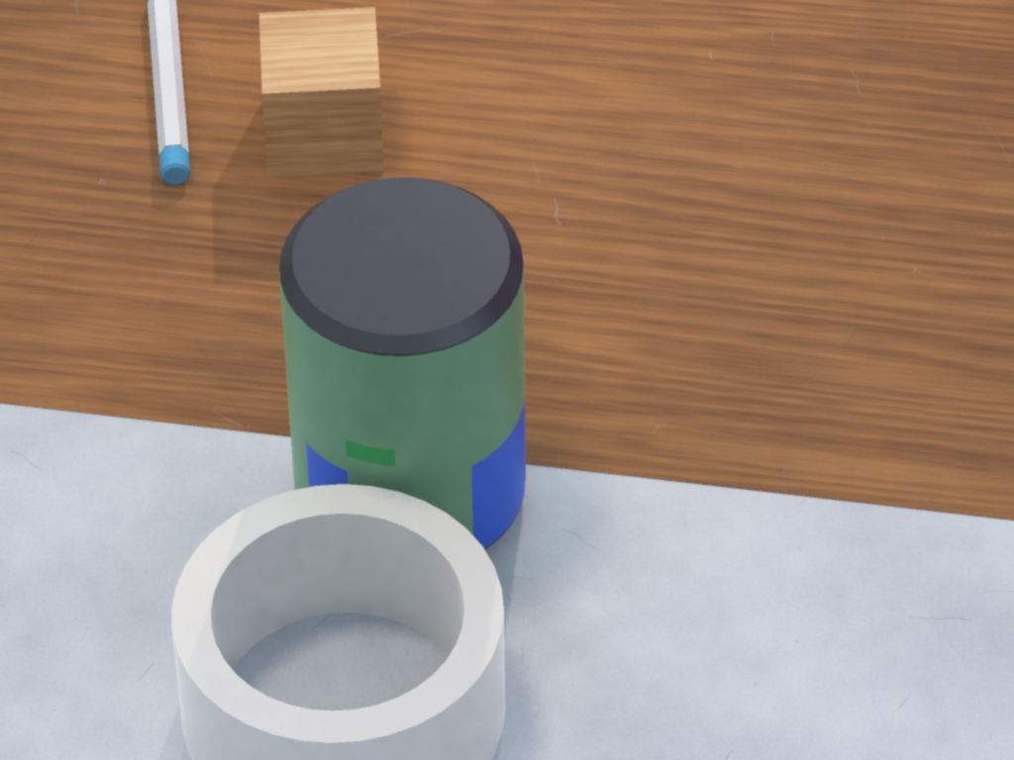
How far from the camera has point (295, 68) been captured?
57.36 inches

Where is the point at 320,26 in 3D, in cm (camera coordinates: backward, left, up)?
(-147.1, 6.4, 12.1)

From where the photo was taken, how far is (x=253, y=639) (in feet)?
4.394

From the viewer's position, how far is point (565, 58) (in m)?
1.517

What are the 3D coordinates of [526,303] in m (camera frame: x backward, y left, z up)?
(-1.438, -0.006, 0.026)

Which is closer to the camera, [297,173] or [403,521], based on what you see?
[403,521]

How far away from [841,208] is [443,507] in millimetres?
212

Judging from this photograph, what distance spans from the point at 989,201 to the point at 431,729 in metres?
0.320

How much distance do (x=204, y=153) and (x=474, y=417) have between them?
0.219 meters

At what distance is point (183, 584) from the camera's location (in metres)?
1.296

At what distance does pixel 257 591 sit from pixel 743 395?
18.5 cm

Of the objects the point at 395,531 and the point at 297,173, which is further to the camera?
the point at 297,173

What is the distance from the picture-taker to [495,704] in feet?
4.255

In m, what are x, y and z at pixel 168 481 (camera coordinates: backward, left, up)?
(-1.387, 0.109, -0.033)

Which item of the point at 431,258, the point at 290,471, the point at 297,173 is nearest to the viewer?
the point at 431,258

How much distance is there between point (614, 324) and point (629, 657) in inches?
5.55

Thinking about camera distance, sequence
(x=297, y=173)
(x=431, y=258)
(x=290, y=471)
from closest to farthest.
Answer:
(x=431, y=258) → (x=290, y=471) → (x=297, y=173)

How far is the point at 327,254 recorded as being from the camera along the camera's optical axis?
1301 mm

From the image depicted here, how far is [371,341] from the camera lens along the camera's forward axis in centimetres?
128.0

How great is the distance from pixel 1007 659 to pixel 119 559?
0.281 metres

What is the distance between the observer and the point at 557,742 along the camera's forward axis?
51.76 inches

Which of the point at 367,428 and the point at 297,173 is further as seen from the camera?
the point at 297,173

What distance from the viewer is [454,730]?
1.275m
